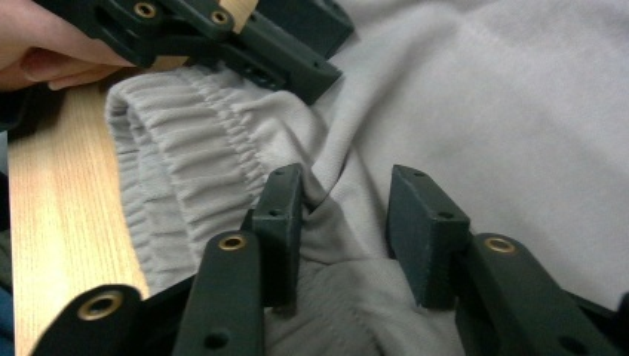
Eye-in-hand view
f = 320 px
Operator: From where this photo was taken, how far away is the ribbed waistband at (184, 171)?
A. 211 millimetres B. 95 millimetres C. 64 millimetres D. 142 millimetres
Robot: B.
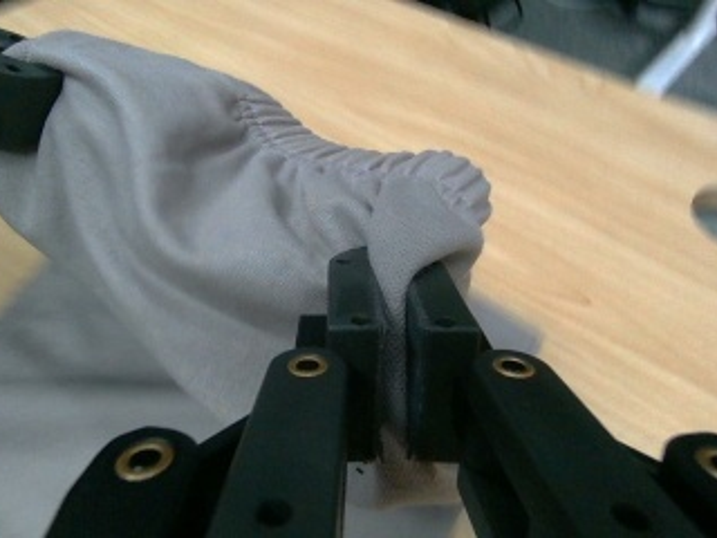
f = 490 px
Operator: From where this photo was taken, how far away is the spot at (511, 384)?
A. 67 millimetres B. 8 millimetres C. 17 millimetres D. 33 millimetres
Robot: A.
